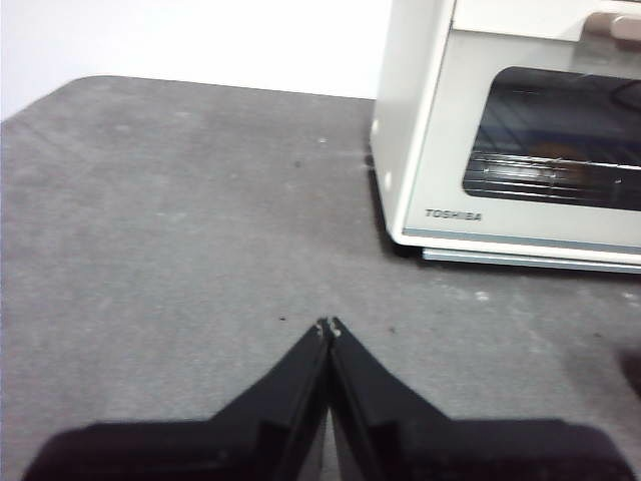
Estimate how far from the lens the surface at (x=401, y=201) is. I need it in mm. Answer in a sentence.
The surface at (x=401, y=201) sits 323 mm from the camera.
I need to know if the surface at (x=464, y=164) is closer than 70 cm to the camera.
yes
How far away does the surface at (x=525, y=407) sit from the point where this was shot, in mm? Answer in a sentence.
The surface at (x=525, y=407) is at a depth of 259 mm.
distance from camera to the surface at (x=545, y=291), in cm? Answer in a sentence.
Along the camera's viewing axis, the surface at (x=545, y=291) is 35.3 cm out.
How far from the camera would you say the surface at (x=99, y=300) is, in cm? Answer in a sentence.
Seen from the camera, the surface at (x=99, y=300) lies at a depth of 29.8 cm.
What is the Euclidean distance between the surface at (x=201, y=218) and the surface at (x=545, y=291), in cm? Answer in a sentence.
distance from the surface at (x=201, y=218) to the surface at (x=545, y=291) is roughly 28.4 cm
